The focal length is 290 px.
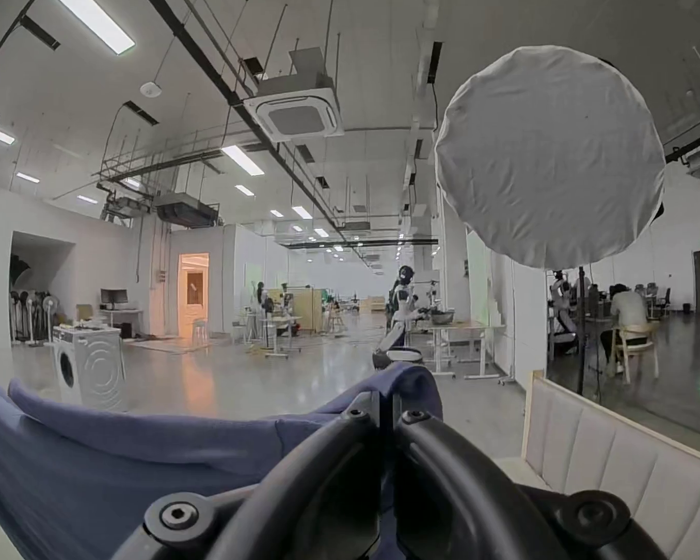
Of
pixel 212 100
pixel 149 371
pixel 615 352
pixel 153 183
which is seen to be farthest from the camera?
pixel 153 183

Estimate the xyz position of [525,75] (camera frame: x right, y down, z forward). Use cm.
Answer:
(49.4, -60.2, 60.5)

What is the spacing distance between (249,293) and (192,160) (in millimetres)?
3738

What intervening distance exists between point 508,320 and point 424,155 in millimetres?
5209

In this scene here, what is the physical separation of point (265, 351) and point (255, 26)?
19.413 feet

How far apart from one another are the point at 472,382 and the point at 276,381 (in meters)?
2.688

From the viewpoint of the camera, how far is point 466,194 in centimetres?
101.9

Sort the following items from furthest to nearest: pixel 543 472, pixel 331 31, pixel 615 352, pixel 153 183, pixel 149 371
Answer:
pixel 153 183
pixel 149 371
pixel 331 31
pixel 615 352
pixel 543 472

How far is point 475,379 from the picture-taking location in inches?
136.70

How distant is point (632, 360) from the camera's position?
2252 millimetres

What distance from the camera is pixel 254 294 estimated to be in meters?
7.642

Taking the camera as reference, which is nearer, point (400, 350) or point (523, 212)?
point (523, 212)

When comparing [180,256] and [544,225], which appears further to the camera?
[180,256]

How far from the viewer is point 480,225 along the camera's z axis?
1.075 metres

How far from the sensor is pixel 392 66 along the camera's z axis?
169.06 inches

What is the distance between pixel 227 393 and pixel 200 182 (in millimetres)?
6017

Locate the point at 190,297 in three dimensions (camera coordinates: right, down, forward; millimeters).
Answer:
(-4313, 489, 7198)

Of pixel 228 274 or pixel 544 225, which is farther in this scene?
pixel 228 274

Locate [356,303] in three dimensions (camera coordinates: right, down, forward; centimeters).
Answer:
(17.5, 61.4, 755.3)

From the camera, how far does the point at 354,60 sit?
420.4 cm

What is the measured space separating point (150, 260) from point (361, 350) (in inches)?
229.88

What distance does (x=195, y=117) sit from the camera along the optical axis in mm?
5397

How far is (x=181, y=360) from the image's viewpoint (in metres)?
4.879
